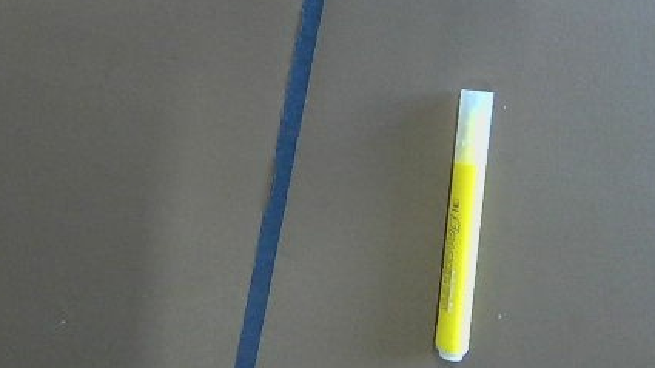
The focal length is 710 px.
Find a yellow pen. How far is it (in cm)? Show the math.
Pixel: (473, 100)
Opposite edges: (449, 361), (477, 91)
Span in the image = √((477 − 449)² + (361 − 91)²) = 271 px
Actual span ≈ 13.4 cm
Depth = focal length × actual span ÷ span in the image = 710 × 13.4 ÷ 271 = 35.1 cm
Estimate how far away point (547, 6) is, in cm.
35.0
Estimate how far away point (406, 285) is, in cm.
35.6
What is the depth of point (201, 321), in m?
0.355
